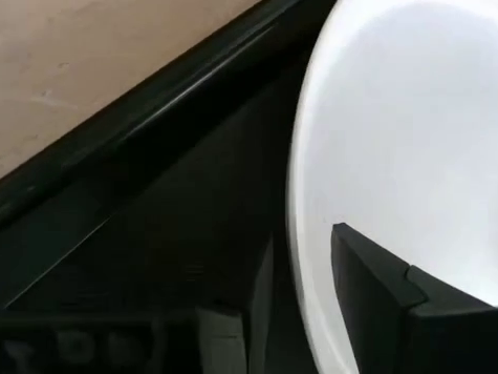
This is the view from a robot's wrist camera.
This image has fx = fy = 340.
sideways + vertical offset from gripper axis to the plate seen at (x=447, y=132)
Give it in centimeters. 7.3 right, then 2.0 up
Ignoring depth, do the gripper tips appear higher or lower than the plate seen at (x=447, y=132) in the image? Lower.
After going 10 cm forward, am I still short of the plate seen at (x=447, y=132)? No.
